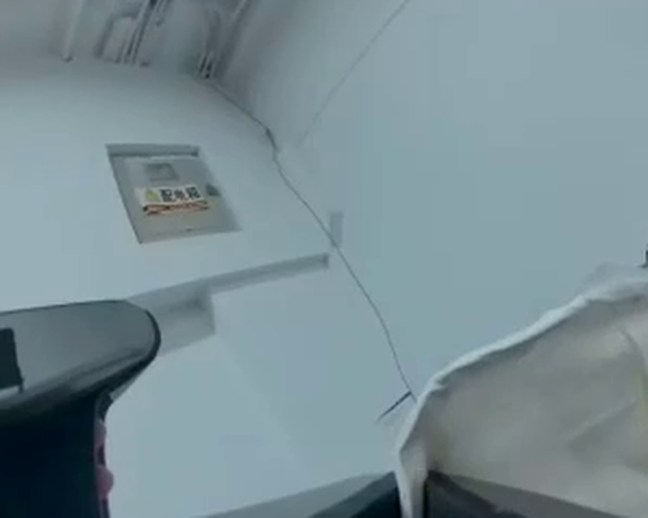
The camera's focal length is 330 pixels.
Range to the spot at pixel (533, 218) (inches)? Maybe 39.9 inches.
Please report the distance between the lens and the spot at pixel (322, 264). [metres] 1.581 metres, roughly.
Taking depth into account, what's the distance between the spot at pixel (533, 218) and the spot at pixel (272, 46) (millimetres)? Looks like 1647 millimetres.
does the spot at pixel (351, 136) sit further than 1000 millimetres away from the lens Yes
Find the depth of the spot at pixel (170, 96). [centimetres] It's roughly 169.5 centimetres from the lens.
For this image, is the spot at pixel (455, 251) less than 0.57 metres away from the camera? No
